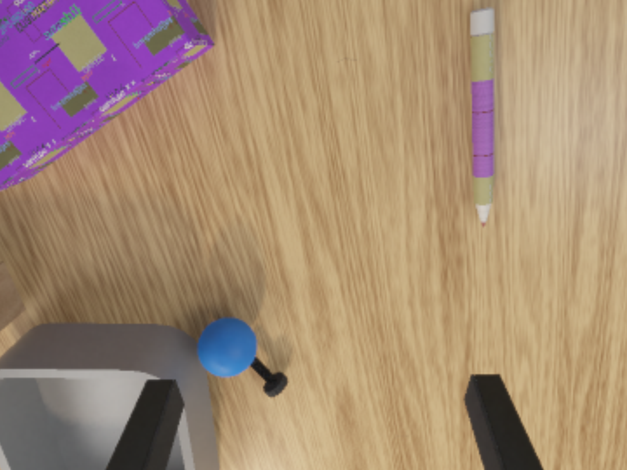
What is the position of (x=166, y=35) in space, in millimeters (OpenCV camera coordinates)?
(-67, -91, 204)

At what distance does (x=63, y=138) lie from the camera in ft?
0.740

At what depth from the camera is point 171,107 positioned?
0.845ft

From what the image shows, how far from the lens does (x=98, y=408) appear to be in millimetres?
351

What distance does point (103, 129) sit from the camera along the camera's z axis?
0.265 meters

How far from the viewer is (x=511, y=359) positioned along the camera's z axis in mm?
319

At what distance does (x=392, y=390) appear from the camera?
336 mm

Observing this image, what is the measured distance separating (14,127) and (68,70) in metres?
0.043

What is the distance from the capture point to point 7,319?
302 mm

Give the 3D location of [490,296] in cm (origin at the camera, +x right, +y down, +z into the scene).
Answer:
(12.4, 4.3, 29.9)

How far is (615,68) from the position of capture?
0.237m
